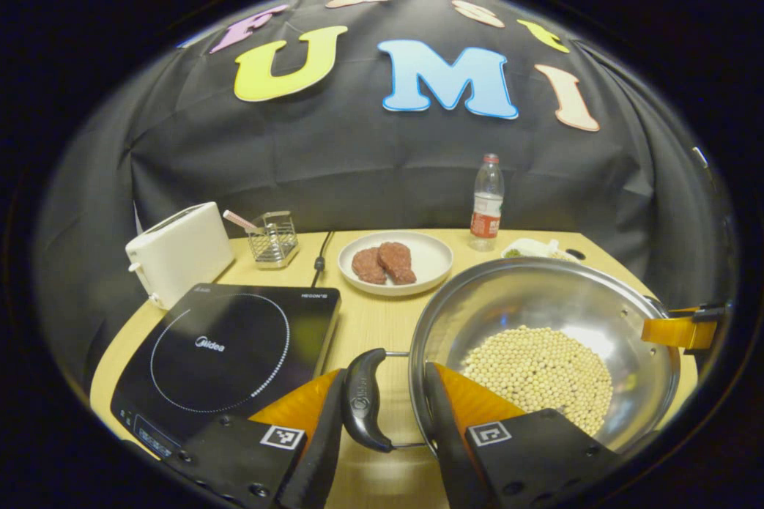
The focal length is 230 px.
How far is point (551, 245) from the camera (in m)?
0.429
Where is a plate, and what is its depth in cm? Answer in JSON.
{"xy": [431, 255], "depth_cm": 45.4}
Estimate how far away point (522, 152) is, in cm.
44.2
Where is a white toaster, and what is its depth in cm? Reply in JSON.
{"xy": [181, 255], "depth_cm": 32.1}
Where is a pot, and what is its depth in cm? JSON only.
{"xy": [513, 291], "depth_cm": 22.3}
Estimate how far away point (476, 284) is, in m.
0.209
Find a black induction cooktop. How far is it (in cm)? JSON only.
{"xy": [233, 348], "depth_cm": 20.3}
